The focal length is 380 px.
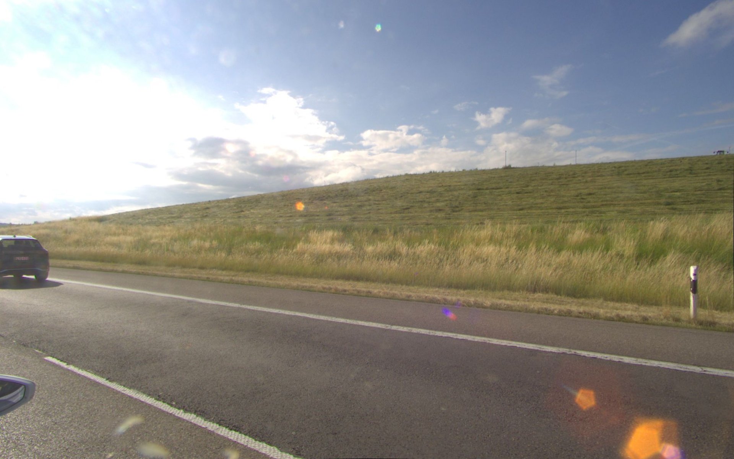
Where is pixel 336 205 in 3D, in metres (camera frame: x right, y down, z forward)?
(-4.09, -3.87, 49.72)

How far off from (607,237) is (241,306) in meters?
19.0

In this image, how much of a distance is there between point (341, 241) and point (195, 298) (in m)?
15.2

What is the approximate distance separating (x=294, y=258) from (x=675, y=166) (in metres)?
54.1

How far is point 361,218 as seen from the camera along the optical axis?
38.1 metres

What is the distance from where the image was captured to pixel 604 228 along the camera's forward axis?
70.7 feet

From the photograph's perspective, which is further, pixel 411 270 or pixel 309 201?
pixel 309 201

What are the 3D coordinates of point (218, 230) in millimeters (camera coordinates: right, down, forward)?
(-15351, -607, 38705)

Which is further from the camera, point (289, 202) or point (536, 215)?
point (289, 202)

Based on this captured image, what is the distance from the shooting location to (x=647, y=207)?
27742 millimetres

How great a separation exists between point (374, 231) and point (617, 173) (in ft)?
130

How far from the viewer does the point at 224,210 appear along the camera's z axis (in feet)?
205

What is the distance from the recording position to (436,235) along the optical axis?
25.4 m

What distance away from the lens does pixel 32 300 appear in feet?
30.2

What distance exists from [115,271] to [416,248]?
15353mm

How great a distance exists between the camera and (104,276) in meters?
15.3

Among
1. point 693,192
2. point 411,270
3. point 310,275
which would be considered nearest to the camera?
point 411,270

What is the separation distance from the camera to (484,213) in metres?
33.0

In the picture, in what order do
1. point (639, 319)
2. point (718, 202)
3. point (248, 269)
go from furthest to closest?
point (718, 202) > point (248, 269) > point (639, 319)

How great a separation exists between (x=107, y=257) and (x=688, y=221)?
36704 mm

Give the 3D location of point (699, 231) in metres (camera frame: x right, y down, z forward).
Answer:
(15.24, -0.23, 17.23)

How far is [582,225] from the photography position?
22.2 meters

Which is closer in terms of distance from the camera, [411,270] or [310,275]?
[411,270]
